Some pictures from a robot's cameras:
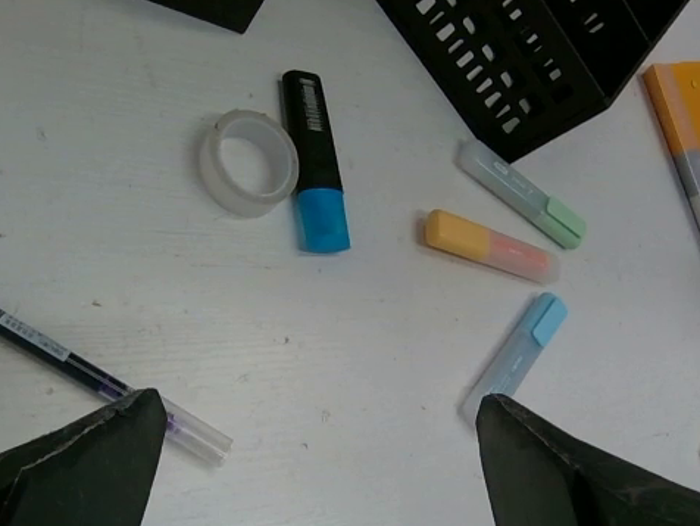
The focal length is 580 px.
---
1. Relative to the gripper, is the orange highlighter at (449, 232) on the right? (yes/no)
yes
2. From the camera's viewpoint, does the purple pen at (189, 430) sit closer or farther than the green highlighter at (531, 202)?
closer
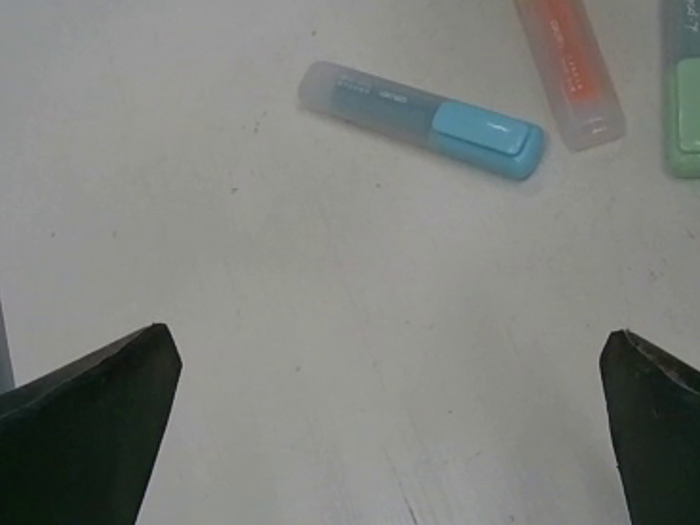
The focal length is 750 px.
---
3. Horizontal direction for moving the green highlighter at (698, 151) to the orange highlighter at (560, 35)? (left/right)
left
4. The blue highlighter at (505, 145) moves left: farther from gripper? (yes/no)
no
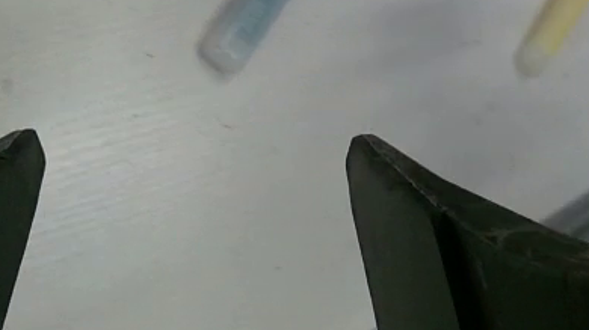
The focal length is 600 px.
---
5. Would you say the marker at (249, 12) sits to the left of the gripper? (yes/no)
no
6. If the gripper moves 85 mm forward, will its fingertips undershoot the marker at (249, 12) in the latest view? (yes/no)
yes
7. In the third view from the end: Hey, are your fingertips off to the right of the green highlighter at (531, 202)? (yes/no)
no
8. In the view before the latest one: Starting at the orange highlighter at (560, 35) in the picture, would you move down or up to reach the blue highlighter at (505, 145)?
down
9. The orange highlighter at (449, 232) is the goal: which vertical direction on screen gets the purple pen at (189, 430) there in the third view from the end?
up
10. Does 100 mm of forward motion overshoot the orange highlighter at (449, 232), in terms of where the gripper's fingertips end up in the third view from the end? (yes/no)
no
